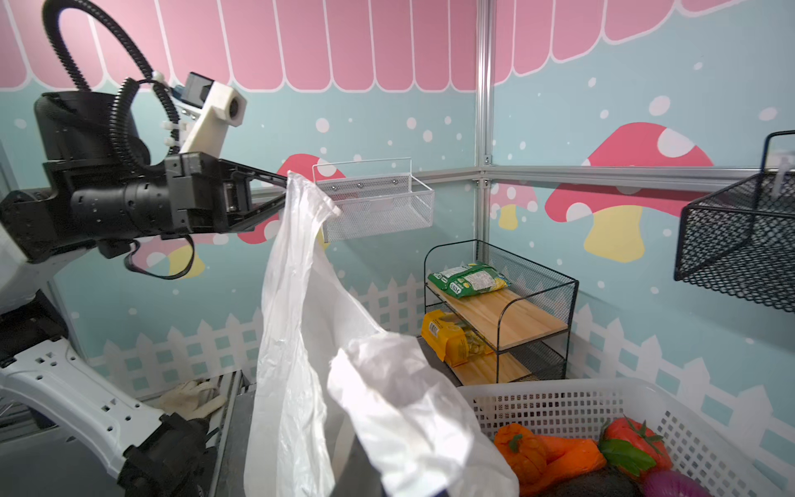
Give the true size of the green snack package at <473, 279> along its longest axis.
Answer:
15.3 centimetres end to end.
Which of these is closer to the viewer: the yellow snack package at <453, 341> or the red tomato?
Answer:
The red tomato is nearer the lens.
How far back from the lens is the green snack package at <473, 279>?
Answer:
Its depth is about 65.1 centimetres.
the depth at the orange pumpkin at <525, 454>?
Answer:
39.6 centimetres or so.
